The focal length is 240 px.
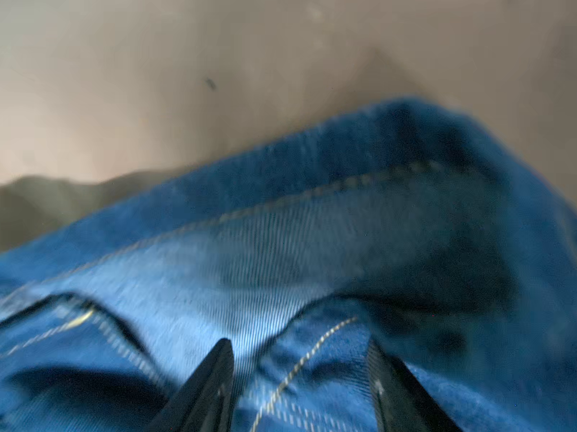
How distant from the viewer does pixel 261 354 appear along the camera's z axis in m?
0.112

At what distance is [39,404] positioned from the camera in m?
0.125

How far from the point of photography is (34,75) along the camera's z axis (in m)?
0.107

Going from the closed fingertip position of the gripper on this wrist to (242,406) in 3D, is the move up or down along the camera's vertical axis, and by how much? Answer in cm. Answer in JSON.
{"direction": "down", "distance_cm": 3.4}

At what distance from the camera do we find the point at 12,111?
0.366 feet

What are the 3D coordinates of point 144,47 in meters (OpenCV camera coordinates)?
(-0.060, -0.066, 0.101)

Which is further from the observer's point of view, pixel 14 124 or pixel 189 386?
pixel 14 124

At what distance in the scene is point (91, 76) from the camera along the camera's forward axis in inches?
4.14

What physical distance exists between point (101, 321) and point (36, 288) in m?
0.034

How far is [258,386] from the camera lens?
0.373 ft

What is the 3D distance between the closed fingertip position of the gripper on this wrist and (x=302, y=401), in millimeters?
35

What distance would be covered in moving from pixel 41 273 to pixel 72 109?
0.074m

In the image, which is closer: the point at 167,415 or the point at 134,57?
the point at 167,415

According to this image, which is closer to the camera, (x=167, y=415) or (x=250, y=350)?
(x=167, y=415)

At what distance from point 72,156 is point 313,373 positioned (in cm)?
14.8

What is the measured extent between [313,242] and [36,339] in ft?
0.484

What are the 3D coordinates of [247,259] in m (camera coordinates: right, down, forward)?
(-0.018, 0.018, 0.109)

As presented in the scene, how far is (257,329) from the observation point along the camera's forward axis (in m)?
0.111

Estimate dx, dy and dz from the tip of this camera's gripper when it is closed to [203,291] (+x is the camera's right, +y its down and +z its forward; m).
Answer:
(-0.040, -0.018, 0.017)

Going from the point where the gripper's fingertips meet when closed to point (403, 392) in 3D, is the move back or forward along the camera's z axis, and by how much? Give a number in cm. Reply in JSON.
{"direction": "back", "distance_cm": 3.0}

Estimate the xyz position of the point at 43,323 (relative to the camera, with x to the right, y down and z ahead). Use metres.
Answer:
(-0.123, 0.050, 0.122)

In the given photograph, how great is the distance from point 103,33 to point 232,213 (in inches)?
3.45

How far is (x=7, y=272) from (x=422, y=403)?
17.8 cm

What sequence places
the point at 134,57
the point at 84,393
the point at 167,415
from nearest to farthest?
the point at 167,415
the point at 134,57
the point at 84,393

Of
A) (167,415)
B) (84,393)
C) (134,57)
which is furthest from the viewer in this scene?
(84,393)

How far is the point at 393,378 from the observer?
0.233 ft

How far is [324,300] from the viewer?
0.111 m
